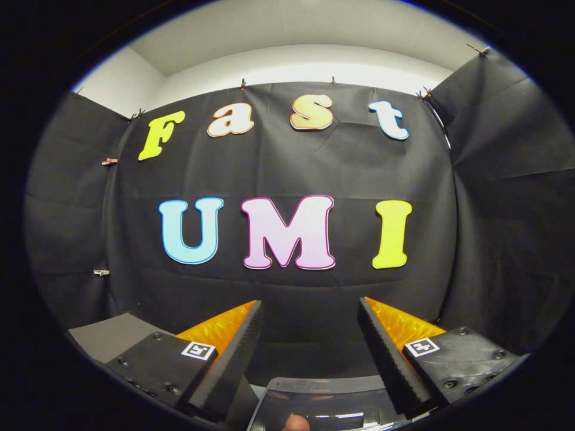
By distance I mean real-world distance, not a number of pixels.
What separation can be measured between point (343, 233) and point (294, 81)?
91.6cm

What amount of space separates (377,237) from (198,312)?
851mm

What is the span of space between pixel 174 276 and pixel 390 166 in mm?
1076

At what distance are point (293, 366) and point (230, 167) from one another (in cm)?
106.1

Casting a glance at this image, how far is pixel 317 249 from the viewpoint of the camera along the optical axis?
699 mm

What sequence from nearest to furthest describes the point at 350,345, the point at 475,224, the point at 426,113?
the point at 475,224, the point at 350,345, the point at 426,113

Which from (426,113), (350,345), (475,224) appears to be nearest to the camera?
(475,224)

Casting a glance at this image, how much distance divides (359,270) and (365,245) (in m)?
0.115

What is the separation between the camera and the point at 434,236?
2.079 ft

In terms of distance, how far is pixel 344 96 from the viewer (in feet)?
2.487

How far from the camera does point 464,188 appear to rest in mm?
588

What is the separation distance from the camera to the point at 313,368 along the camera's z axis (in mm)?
636

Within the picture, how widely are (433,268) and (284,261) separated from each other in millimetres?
621

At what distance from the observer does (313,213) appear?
0.711 metres

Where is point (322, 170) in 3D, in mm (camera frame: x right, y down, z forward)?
(131, -200, 726)

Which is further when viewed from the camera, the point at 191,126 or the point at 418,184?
the point at 191,126

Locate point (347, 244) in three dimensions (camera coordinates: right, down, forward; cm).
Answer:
(21.8, 12.1, 68.5)

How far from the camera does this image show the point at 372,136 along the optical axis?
2.369 feet

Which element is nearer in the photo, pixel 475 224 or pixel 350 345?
pixel 475 224

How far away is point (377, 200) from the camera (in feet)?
2.247

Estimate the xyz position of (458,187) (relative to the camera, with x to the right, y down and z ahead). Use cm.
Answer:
(75.1, -15.8, 61.9)

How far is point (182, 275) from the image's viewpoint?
2.415 ft
